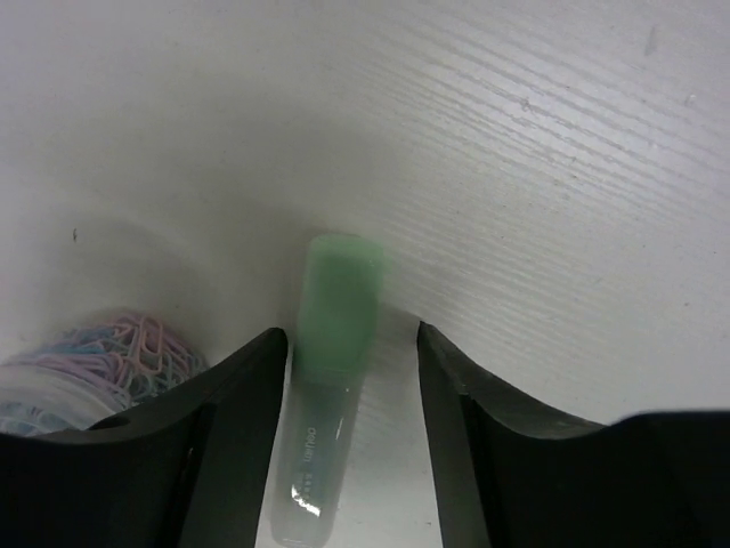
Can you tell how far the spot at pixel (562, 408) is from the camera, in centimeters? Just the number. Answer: 15.9
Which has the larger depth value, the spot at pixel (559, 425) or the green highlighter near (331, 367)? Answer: green highlighter near (331, 367)
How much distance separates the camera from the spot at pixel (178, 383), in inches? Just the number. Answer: 5.3
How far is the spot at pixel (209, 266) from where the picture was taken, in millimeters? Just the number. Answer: 146
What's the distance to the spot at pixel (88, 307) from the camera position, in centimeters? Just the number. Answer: 15.1
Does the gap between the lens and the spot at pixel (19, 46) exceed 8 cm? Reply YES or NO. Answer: YES
